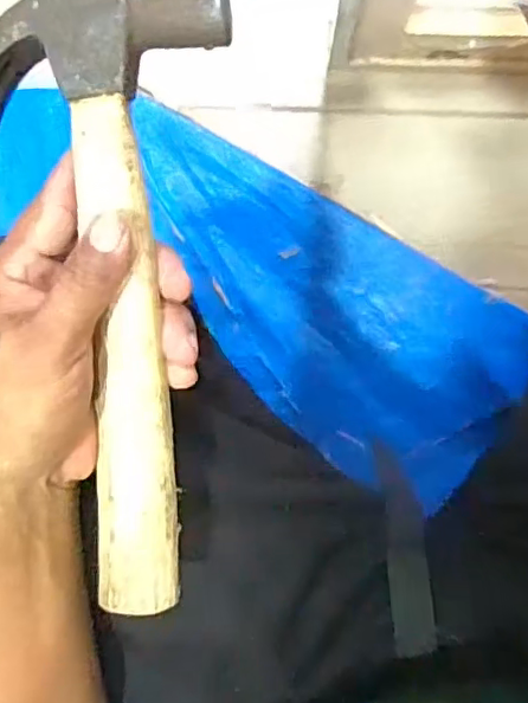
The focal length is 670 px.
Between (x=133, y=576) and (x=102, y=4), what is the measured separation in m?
0.250

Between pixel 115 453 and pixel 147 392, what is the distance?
0.106 ft

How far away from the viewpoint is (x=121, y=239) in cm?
26.7

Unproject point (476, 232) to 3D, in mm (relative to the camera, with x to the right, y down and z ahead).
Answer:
(244, -138, 778)

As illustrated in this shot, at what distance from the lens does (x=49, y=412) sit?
0.851 feet

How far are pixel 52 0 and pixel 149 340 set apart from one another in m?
0.151

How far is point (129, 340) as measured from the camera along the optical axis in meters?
0.290

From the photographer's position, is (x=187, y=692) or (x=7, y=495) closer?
(x=7, y=495)

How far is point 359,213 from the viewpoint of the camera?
2.654 ft

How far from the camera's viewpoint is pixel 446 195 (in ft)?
2.550

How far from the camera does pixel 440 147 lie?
0.759 m

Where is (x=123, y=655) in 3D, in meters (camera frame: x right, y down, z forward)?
(-0.078, 0.167, 0.377)

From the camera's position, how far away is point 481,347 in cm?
78.7

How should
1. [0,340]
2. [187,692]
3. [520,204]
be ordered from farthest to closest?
[520,204]
[187,692]
[0,340]

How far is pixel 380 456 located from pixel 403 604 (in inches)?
16.13

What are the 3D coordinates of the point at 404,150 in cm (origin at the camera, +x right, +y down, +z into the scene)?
(16.3, -23.4, 77.2)

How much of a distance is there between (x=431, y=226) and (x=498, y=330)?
142mm

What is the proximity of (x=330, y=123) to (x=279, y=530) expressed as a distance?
20.99 inches

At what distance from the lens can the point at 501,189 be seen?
751 millimetres

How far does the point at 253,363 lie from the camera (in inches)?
31.63

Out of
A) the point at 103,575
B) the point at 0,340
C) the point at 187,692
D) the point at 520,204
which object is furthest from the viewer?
the point at 520,204

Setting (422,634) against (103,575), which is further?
(422,634)

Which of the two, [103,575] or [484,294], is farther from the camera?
[484,294]
